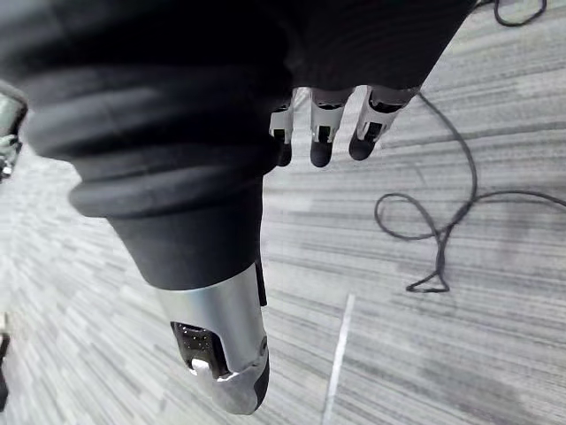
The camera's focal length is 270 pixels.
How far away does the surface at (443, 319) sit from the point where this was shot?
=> The camera is 43.2 cm from the surface at (443, 319).
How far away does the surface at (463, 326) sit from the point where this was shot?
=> The camera is 41.4 cm from the surface at (463, 326).
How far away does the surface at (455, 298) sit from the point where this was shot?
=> The camera is 43.2 cm from the surface at (455, 298).
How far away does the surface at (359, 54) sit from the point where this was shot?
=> The camera is 7.2 cm from the surface at (359, 54).
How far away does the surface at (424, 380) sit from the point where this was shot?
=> The camera is 42.2 cm from the surface at (424, 380).
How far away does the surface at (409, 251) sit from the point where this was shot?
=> The camera is 49.4 cm from the surface at (409, 251).
